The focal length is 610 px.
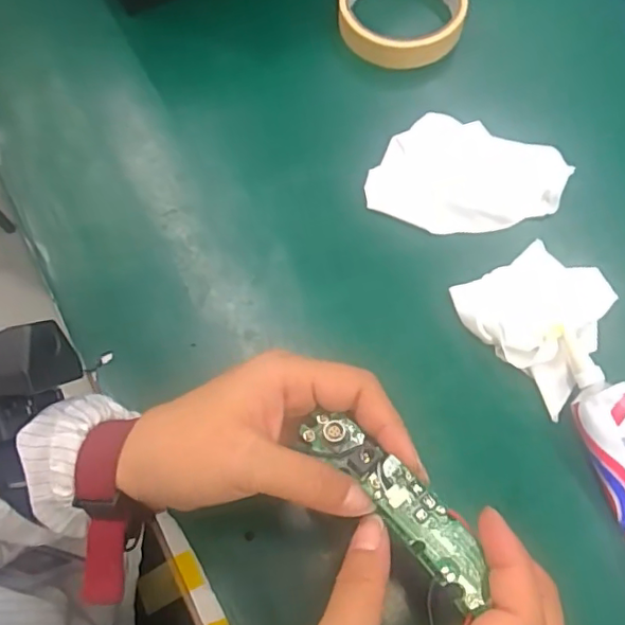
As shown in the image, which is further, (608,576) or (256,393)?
(608,576)

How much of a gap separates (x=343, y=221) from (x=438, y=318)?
0.294 ft

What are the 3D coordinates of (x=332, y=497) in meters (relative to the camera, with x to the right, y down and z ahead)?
(0.008, 0.075, 0.236)

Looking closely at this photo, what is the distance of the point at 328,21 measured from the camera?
1.538 ft

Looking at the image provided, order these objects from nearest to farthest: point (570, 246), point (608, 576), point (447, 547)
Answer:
point (447, 547) < point (608, 576) < point (570, 246)

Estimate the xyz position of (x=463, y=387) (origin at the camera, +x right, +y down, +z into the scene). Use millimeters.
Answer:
(88, 45, 352)

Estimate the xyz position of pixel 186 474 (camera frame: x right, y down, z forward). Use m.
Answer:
(-0.050, 0.065, 0.237)

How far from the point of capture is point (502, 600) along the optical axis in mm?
209

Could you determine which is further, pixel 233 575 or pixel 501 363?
pixel 501 363

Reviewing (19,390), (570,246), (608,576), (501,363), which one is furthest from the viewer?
(570,246)

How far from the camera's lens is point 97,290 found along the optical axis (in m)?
0.391

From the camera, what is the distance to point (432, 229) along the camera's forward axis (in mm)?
401

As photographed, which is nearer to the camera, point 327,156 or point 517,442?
point 517,442

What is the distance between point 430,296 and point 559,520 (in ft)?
0.489

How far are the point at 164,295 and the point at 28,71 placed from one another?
0.727 ft

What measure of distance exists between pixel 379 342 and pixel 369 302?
2.7 cm

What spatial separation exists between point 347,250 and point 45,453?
8.62 inches

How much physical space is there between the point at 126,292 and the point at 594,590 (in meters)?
0.320

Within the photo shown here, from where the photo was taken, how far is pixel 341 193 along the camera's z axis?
0.413 metres

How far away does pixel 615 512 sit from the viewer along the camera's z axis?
0.315m

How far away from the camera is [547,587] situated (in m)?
0.229

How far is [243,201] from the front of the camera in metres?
0.415

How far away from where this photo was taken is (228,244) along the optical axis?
402 millimetres
